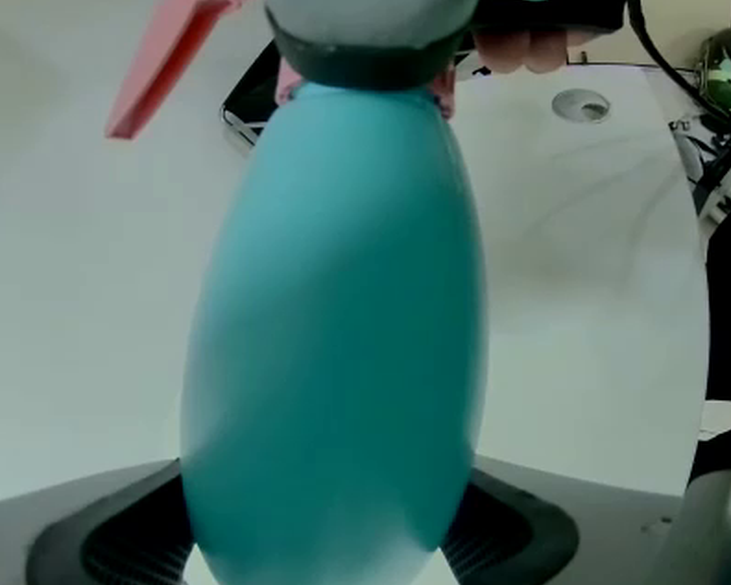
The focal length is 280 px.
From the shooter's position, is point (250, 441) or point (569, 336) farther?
point (569, 336)

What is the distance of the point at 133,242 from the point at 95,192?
22.5 centimetres

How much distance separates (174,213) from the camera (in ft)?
2.985

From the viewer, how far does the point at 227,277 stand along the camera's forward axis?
0.055m

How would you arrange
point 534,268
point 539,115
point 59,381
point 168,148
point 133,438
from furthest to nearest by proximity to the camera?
point 168,148
point 133,438
point 59,381
point 539,115
point 534,268

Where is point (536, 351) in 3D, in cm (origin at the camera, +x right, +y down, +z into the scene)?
(12.7, 4.0, 19.2)

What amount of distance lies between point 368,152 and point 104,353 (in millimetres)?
1117

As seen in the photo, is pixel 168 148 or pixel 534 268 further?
pixel 168 148

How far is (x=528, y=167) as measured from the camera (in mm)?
254

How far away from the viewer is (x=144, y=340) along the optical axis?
832mm

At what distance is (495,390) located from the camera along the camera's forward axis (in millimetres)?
194

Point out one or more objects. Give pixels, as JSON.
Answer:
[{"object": "bottle", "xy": [335, 377]}, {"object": "pink trigger", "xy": [178, 34]}]

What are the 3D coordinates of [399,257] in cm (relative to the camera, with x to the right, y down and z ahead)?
(0.7, -0.7, 5.8)

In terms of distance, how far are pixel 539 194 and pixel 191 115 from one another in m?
1.255

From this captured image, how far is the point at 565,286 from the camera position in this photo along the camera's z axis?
0.655 feet

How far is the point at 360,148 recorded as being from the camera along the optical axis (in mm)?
60

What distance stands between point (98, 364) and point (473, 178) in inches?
44.99

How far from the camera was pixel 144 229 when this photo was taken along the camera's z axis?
81.9 centimetres
